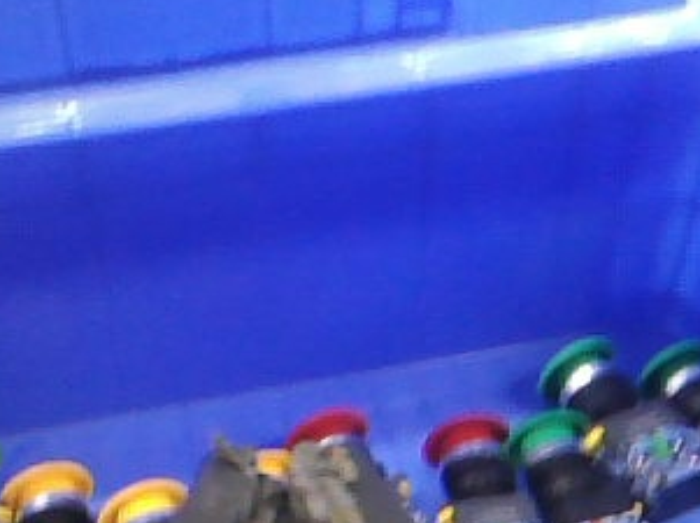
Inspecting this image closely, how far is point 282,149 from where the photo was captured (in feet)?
1.448

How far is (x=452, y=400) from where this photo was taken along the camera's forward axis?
1.715 feet

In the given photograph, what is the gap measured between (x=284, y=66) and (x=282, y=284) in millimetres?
306

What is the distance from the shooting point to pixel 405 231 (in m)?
0.484

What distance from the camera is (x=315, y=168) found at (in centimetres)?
45.1

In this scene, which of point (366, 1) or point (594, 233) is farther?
point (366, 1)

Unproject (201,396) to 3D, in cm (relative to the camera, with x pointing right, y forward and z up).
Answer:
(-6.7, 51.1, -6.1)

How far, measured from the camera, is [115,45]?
71.9cm

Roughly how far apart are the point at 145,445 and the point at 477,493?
0.146m

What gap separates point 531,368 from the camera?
539mm

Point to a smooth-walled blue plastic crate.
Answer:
(233, 254)

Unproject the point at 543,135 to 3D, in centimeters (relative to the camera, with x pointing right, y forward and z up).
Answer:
(7.8, 47.3, 5.1)

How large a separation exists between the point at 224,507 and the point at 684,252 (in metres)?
0.462

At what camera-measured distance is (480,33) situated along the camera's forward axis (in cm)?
72.0

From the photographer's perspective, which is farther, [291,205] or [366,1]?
[366,1]

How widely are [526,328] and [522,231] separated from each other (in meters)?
0.060

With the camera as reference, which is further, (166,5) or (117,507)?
(166,5)

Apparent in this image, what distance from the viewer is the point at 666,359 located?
49.8 cm
